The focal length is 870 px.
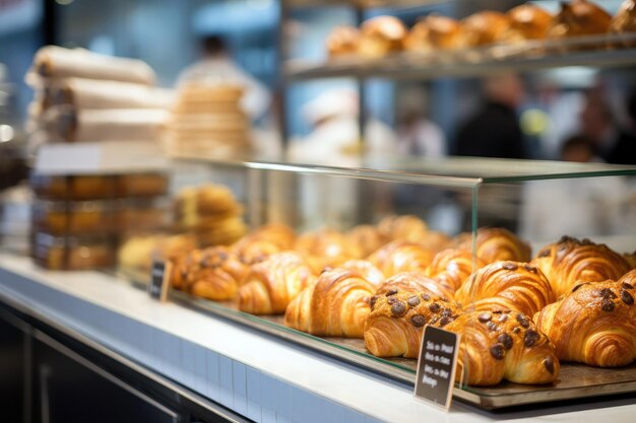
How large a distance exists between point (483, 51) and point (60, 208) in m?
1.63

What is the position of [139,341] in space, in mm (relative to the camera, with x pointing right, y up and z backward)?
(-469, -342, -2285)

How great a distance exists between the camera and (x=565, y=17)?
2752 mm

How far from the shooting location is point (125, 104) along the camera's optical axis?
3.31 metres

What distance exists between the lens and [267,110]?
611 centimetres

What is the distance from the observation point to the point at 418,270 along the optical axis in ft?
6.38

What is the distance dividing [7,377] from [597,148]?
14.4 feet

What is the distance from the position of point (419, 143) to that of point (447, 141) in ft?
0.97

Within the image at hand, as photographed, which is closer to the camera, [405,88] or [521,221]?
[521,221]

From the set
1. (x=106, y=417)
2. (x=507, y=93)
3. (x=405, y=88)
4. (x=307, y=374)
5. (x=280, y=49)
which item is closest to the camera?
(x=307, y=374)

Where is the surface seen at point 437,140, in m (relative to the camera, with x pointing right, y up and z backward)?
(1.17, 0.69, -8.49)

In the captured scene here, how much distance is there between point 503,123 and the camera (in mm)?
5922

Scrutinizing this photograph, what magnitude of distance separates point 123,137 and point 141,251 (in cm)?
49

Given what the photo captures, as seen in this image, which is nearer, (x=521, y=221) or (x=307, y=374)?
(x=307, y=374)

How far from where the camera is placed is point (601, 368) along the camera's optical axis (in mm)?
1584

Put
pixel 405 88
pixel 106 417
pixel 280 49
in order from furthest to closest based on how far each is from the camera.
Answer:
pixel 405 88, pixel 280 49, pixel 106 417

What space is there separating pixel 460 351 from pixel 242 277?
91 cm

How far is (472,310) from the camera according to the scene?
60.3 inches

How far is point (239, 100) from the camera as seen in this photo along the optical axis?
358 centimetres

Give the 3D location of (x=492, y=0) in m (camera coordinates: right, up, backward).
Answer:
(0.91, 1.10, -4.52)

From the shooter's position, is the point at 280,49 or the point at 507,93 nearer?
the point at 280,49

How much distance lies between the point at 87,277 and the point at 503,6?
320 cm

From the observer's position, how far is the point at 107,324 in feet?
8.13
